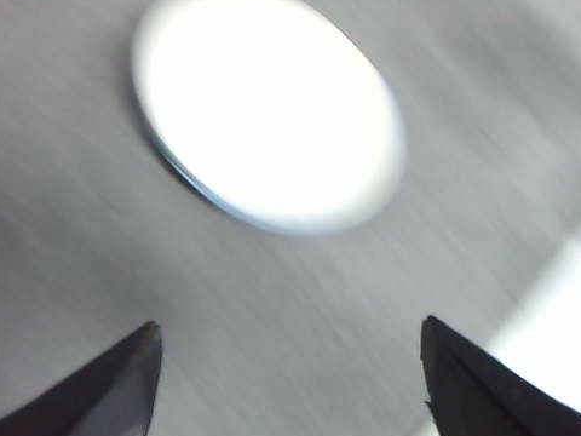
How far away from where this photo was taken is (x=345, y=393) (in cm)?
37.4

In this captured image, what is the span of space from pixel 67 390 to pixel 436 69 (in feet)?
1.65

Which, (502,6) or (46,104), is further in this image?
(502,6)

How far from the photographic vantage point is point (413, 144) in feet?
1.58

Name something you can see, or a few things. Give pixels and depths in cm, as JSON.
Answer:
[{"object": "white plate", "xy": [266, 107], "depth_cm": 43.7}]

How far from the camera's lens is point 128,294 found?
13.68 inches

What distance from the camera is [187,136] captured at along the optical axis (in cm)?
39.1

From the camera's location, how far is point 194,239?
377mm

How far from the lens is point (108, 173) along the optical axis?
1.224 ft

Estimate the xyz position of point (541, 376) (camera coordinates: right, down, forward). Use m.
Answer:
(0.196, 0.123, 0.434)

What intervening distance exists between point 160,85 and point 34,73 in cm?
8.7

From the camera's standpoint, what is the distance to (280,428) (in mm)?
350

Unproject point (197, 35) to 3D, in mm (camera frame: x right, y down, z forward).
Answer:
(-73, -143, 430)

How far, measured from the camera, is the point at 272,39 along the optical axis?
46.1 cm

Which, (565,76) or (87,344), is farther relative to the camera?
(565,76)

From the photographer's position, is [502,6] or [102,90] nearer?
[102,90]

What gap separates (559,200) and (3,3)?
0.50 m

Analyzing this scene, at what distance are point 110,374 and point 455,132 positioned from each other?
0.46 meters
